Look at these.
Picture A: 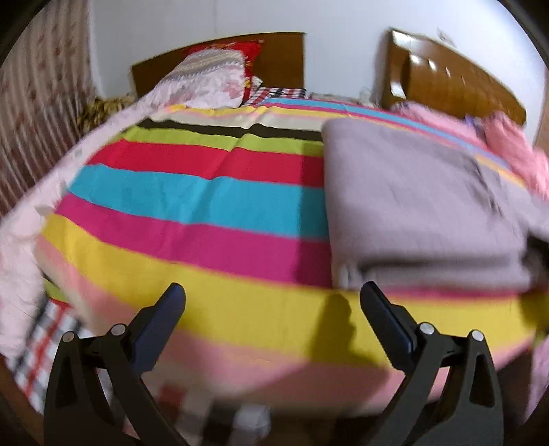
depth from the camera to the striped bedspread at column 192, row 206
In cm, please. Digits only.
19.0
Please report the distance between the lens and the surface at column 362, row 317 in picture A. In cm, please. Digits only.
11.2
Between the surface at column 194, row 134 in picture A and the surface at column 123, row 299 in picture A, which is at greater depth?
surface at column 194, row 134 in picture A
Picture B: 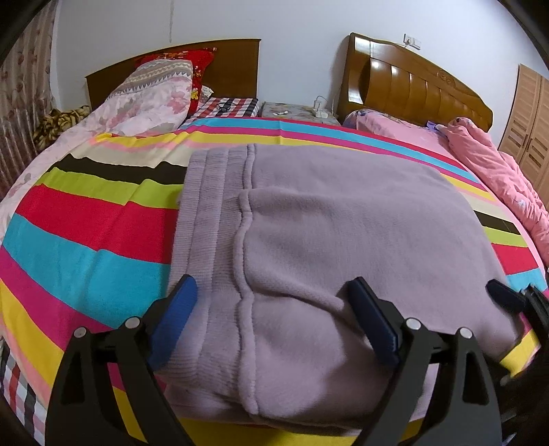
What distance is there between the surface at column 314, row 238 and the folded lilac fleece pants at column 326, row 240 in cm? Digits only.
0.7
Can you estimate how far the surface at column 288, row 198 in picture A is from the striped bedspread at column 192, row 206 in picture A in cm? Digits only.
9.1
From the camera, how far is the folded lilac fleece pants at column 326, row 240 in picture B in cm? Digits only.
11.4
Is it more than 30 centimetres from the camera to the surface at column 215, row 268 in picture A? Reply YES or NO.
NO
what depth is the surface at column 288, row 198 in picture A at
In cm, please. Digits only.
18.8
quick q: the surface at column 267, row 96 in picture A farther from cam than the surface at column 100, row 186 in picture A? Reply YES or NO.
YES
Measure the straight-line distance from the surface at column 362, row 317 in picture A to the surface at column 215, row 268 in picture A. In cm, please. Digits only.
10.4
